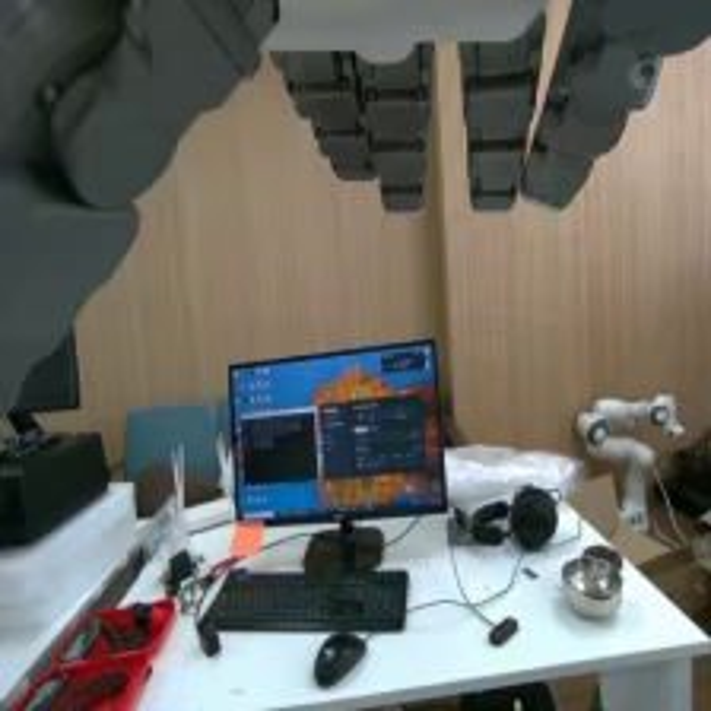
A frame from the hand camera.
larger camera distance the monitor located at (344, 439) or the metal bowl located at (591, 585): the monitor
the metal bowl located at (591, 585) breadth: 10.7 centimetres
the monitor located at (344, 439)_width: 52.8 centimetres
